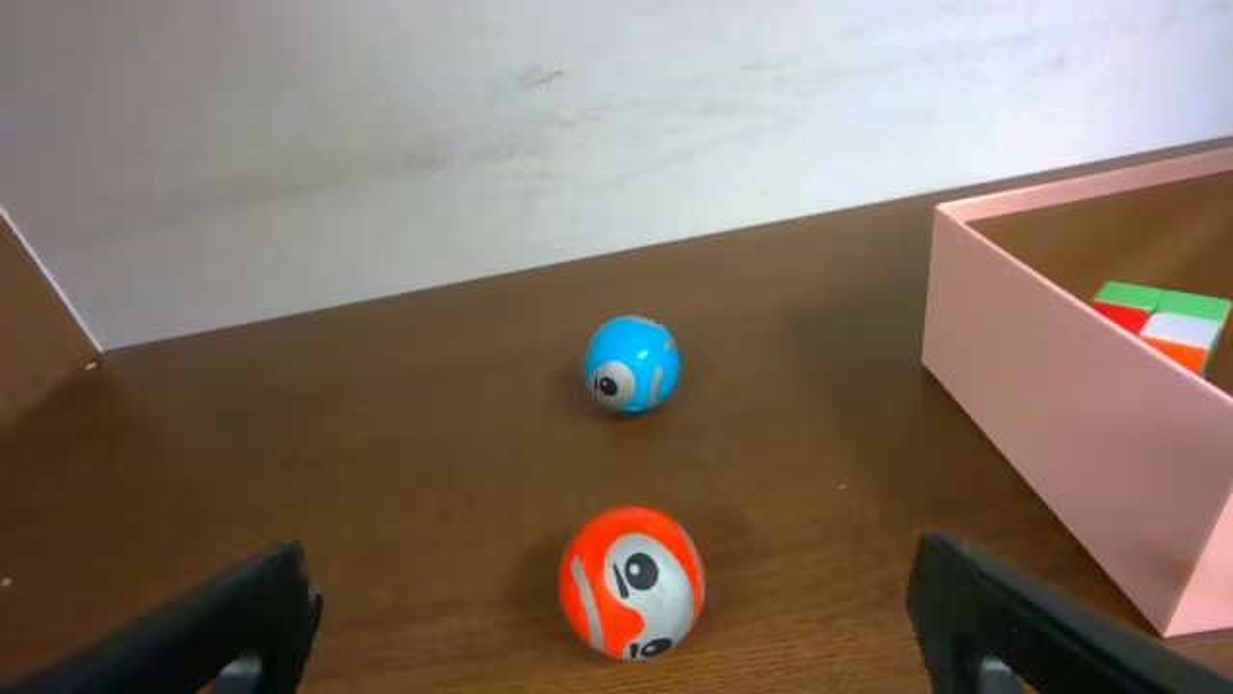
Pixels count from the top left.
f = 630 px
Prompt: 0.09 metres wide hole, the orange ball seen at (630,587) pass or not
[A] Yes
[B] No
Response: A

